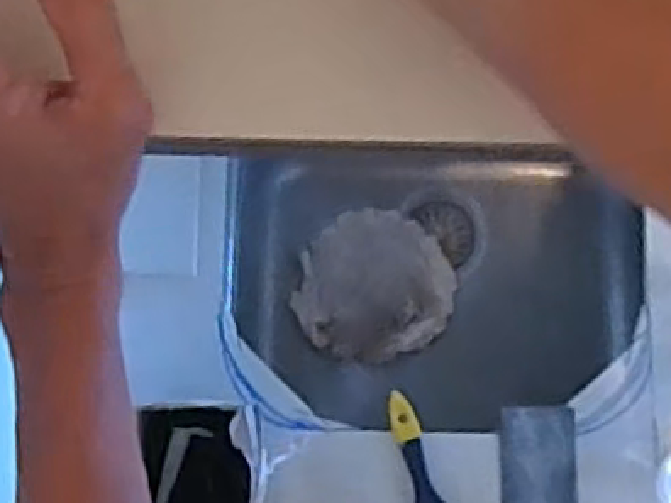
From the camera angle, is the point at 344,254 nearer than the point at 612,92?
No

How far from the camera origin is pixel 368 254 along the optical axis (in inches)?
46.86

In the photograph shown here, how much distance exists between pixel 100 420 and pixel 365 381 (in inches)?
31.06

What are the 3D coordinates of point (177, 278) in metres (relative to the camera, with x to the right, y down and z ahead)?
(-0.148, 0.025, 0.959)

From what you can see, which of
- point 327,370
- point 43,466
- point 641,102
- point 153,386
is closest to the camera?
point 641,102

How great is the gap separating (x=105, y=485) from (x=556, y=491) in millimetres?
637

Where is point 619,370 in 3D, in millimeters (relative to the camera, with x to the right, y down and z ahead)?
(264, 111, 969)

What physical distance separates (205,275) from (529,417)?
32.9 cm

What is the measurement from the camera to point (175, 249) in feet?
3.162

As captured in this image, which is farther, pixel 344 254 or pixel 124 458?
pixel 344 254

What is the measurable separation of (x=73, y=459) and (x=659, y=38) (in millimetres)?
248

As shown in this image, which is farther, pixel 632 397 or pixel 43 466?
pixel 632 397

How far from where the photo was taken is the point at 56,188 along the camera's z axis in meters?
0.348

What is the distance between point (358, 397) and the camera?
1151 mm

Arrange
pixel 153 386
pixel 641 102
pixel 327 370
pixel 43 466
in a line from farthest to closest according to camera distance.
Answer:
pixel 327 370 → pixel 153 386 → pixel 43 466 → pixel 641 102

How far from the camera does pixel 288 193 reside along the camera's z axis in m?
1.197

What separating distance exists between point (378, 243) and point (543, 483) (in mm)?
365

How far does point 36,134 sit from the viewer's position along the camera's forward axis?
1.090ft

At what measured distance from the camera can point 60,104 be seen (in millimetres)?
347

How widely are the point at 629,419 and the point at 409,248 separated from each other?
13.23 inches

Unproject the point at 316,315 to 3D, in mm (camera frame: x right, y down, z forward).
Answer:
(-22, 74, 1176)

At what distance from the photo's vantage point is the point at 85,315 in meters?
0.370

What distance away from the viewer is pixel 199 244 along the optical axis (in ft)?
3.225
